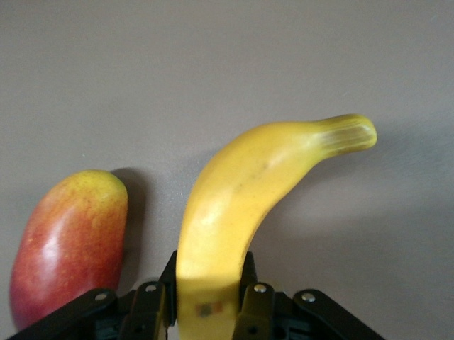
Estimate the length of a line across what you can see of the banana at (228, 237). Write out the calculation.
Physical size ≈ 10.7 cm
Endpoints: (177, 307), (315, 121)
Size in the image = sqrt((315 - 177)^2 + (307 - 121)^2) = 232 px
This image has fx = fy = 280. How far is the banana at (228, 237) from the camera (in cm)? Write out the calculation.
Distance = focal length * physical size / size in the image = 280 * 10.7 / 232 = 12.9 cm
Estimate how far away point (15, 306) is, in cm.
16.6
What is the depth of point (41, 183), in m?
0.23
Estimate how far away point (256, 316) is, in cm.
9.2
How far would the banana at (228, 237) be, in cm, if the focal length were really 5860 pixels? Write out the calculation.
Distance = focal length * physical size / size in the image = 5860 * 10.7 / 232 = 270.3 cm
